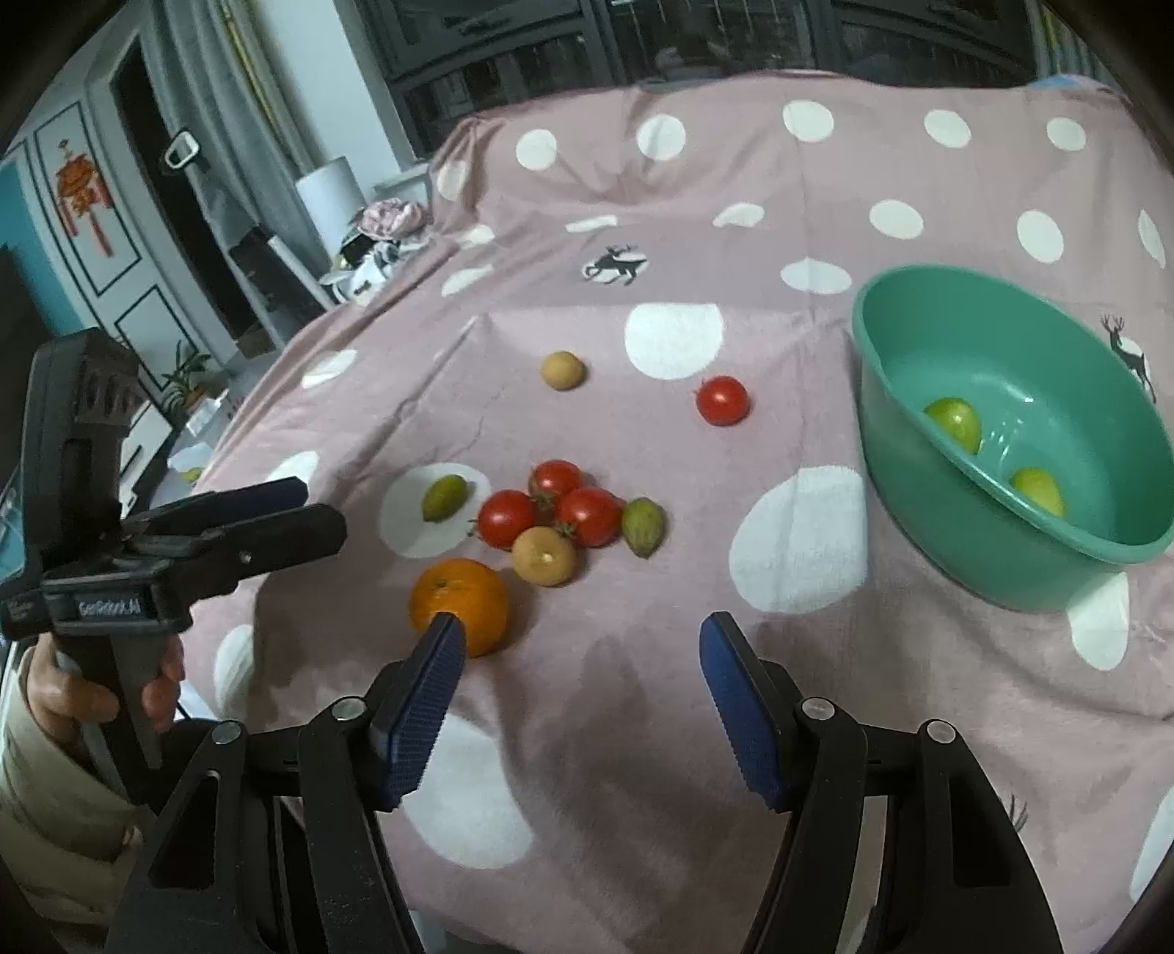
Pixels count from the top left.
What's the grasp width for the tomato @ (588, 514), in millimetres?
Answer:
~30mm
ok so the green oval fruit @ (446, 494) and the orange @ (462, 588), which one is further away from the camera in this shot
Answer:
The green oval fruit
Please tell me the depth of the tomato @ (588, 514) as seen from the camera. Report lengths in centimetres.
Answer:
~20.3cm
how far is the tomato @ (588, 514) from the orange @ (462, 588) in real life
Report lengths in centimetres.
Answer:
~6.5cm
